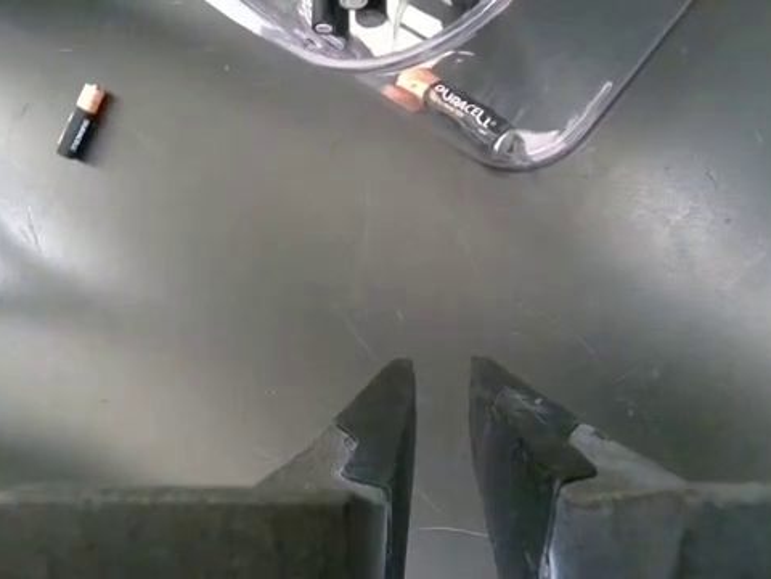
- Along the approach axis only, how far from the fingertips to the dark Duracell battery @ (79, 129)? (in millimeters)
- Estimated 212 millimeters.
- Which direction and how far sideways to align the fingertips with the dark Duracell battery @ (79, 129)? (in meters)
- That's 0.185 meters to the left.
